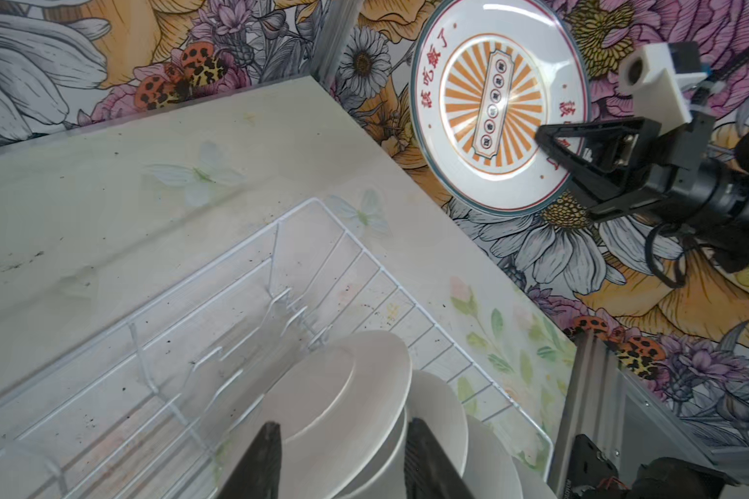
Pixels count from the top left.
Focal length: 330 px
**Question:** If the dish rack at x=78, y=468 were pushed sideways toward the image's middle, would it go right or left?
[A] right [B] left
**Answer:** [A] right

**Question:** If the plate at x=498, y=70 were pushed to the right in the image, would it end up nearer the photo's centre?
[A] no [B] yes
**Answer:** [A] no

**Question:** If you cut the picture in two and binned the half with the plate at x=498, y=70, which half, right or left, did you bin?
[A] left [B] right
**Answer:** [B] right

